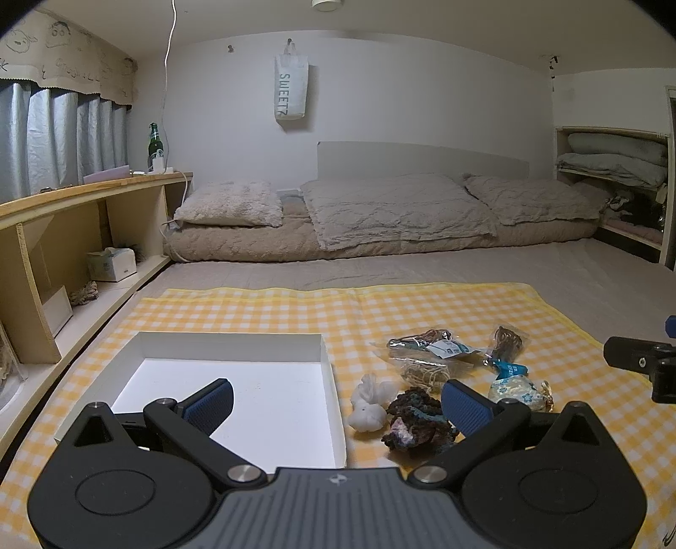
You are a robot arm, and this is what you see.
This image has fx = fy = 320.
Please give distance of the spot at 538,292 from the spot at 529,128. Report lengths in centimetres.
120.5
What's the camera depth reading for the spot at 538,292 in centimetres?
72.0
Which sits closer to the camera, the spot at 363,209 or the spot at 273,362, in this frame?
spot at 273,362
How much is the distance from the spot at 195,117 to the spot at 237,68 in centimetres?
28.0
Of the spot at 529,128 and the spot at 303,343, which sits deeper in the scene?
spot at 529,128
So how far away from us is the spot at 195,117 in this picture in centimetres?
107.3
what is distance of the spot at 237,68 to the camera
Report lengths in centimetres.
100.5
